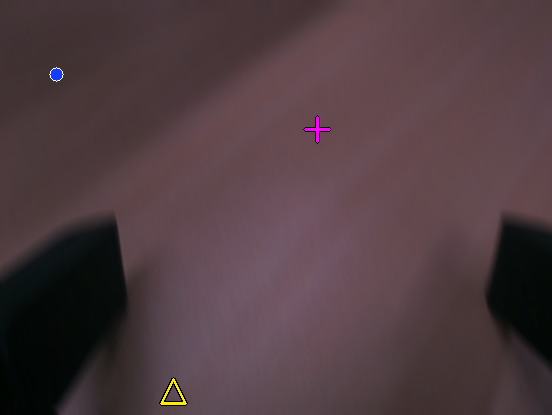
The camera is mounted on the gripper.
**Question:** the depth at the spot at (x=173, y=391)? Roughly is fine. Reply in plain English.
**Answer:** I'd estimate 12cm.

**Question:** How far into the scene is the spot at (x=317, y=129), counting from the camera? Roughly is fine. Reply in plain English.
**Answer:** Somewhere near 18cm.

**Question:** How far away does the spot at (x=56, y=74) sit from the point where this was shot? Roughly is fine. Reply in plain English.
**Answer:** That's 19cm.

